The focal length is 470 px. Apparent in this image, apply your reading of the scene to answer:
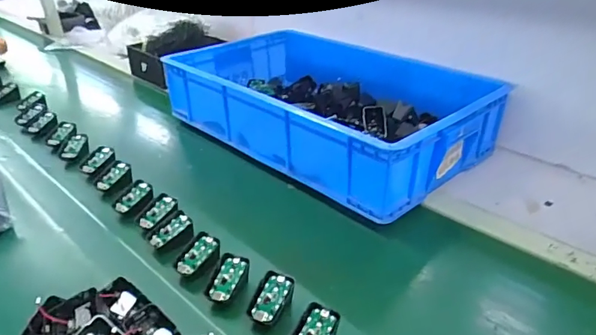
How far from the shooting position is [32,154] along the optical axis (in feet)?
3.249

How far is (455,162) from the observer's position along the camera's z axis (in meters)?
0.858

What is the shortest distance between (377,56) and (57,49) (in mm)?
1233

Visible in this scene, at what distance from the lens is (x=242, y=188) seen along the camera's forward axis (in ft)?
3.155

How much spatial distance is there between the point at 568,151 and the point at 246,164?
2.046 feet

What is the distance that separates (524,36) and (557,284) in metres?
0.569

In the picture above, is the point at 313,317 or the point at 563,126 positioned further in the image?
the point at 563,126

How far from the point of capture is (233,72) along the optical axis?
1.215m

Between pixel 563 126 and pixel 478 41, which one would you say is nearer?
pixel 563 126

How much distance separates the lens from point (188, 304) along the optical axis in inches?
25.30

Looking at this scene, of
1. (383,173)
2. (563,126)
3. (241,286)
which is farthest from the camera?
(563,126)

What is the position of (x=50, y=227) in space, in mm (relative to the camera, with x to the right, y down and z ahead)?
(-414, 101, 788)

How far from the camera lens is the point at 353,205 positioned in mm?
774

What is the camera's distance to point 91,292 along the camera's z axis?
0.554m

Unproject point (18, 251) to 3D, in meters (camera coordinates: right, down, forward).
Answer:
(-0.448, 0.135, 0.756)

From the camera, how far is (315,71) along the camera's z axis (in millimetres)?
1258

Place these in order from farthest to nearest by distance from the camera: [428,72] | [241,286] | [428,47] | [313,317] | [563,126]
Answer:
[428,47] > [428,72] > [563,126] > [241,286] > [313,317]

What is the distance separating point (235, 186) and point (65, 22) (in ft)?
4.272

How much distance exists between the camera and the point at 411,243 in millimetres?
782

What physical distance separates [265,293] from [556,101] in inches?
27.66

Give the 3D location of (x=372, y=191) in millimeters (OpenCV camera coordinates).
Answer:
(117, 38, 734)

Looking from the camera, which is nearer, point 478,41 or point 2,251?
point 2,251

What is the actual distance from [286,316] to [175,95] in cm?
65.5
